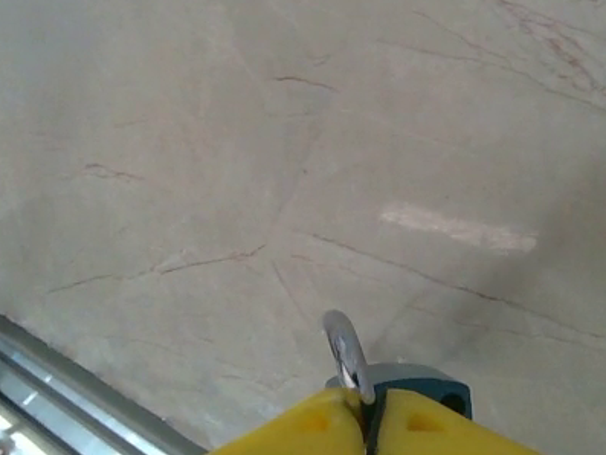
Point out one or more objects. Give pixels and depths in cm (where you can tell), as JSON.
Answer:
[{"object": "padlock", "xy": [406, 380]}, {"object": "aluminium rail", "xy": [19, 374], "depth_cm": 31.8}]

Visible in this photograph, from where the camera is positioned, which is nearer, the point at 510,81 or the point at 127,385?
the point at 510,81

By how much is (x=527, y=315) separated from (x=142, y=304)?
0.460ft

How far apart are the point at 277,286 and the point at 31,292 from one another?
15.6 cm

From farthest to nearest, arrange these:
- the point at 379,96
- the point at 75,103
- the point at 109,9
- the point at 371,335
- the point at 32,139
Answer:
the point at 32,139 → the point at 75,103 → the point at 109,9 → the point at 371,335 → the point at 379,96

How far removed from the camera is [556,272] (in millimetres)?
111

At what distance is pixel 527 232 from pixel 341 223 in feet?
0.151

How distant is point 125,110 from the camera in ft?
0.615

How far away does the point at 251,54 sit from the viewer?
0.146 m

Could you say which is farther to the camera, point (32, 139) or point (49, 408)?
point (49, 408)

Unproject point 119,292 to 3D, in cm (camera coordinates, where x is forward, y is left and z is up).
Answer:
(22.4, 6.5, -2.3)

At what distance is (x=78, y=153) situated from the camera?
0.700ft

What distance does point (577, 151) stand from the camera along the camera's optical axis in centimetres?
10.1

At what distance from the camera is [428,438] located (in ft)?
0.248

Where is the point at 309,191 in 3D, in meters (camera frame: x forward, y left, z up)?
(0.147, -0.002, 0.009)

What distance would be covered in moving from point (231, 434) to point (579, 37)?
0.163m

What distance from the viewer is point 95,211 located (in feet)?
0.716

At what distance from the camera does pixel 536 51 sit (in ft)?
0.331
